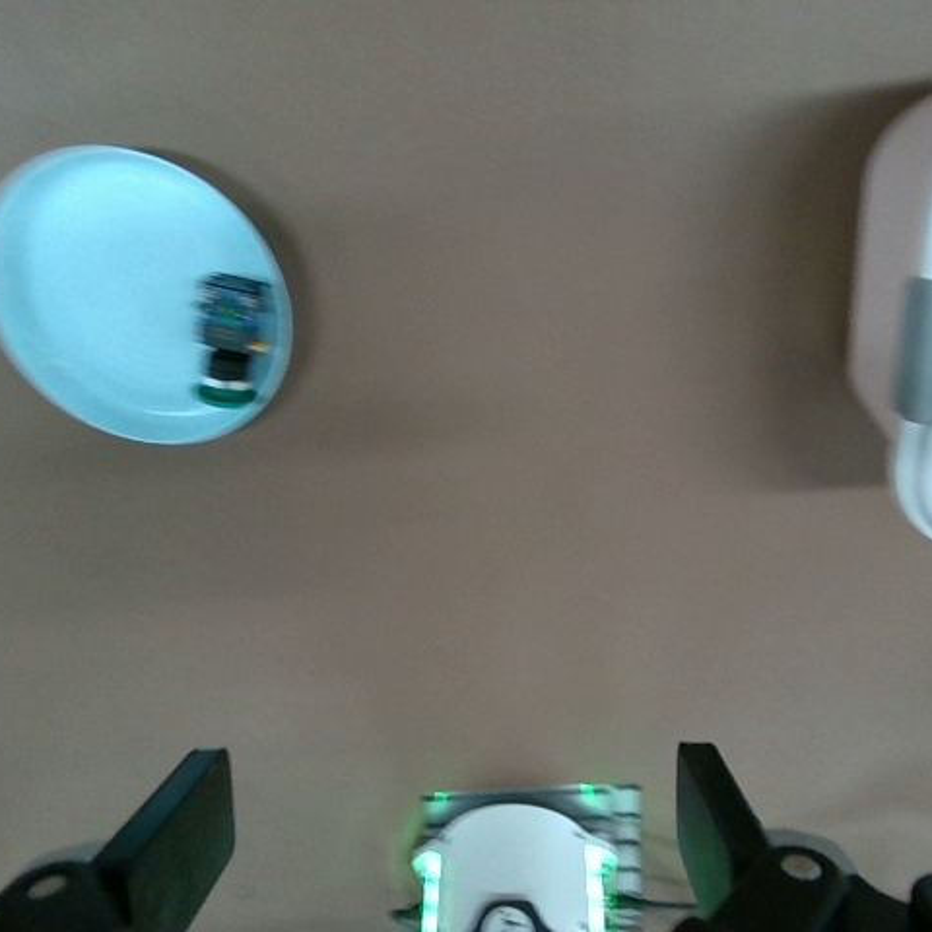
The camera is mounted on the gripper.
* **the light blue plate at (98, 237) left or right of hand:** left
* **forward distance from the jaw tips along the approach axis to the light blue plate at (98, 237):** 310 millimeters
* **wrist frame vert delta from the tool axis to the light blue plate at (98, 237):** up 181 millimeters
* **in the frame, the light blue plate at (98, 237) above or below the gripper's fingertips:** above
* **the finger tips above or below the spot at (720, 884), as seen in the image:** above
